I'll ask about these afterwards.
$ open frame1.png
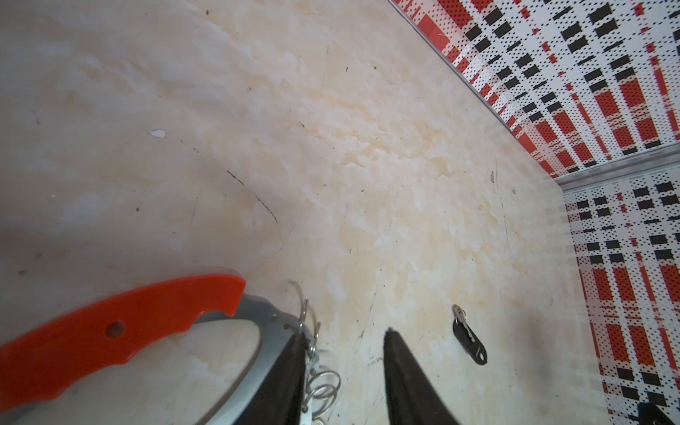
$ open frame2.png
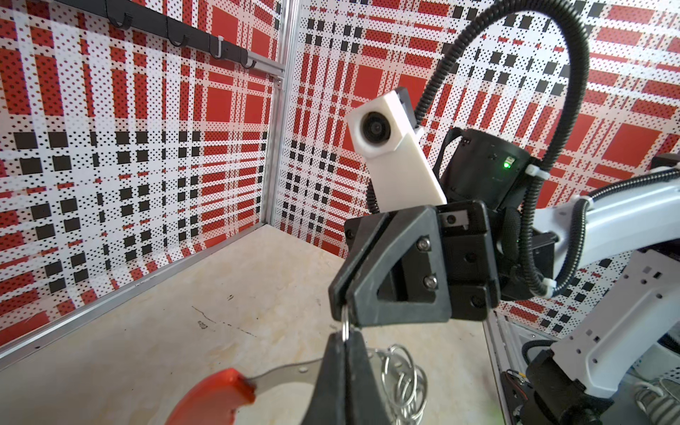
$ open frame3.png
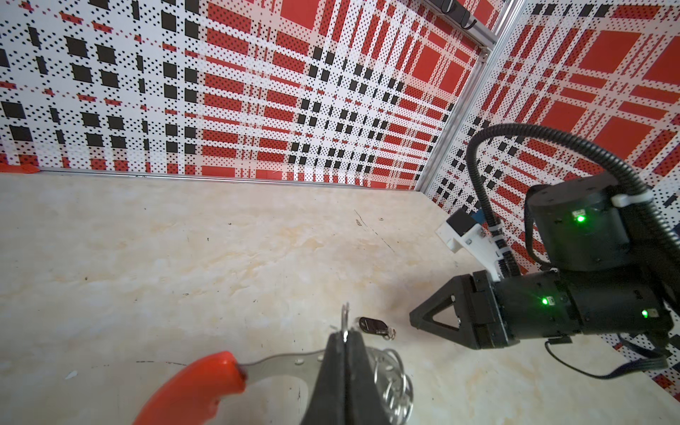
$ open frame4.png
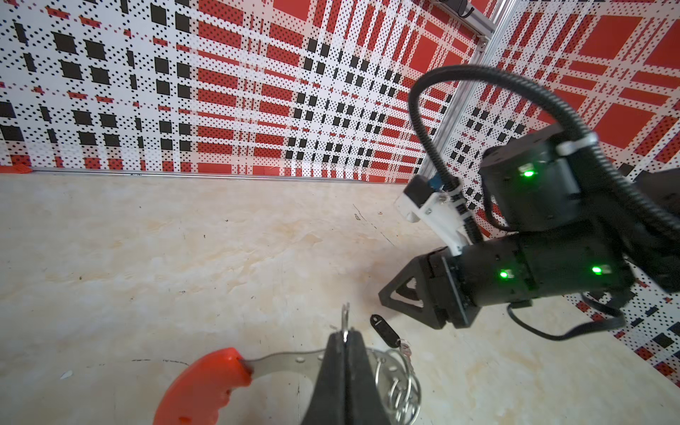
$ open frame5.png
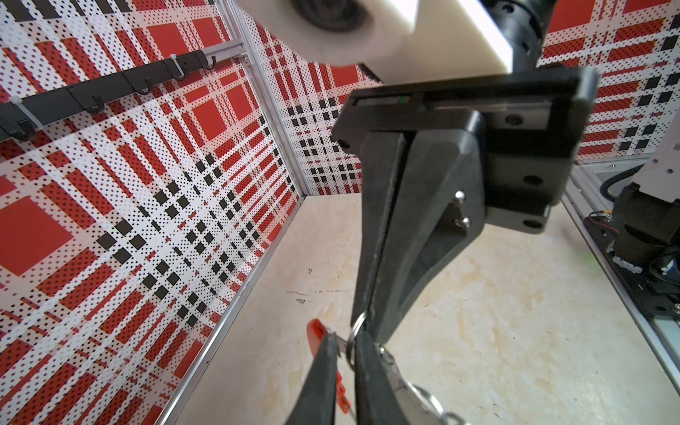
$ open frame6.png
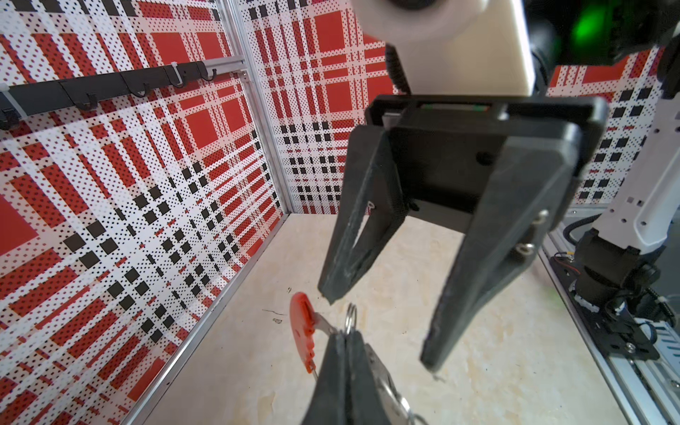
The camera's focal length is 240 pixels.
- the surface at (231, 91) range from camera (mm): 638
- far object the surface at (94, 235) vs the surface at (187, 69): surface at (187, 69)
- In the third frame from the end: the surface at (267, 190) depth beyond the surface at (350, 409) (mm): 449
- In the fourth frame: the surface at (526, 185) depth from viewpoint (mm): 177
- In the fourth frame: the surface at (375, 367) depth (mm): 130
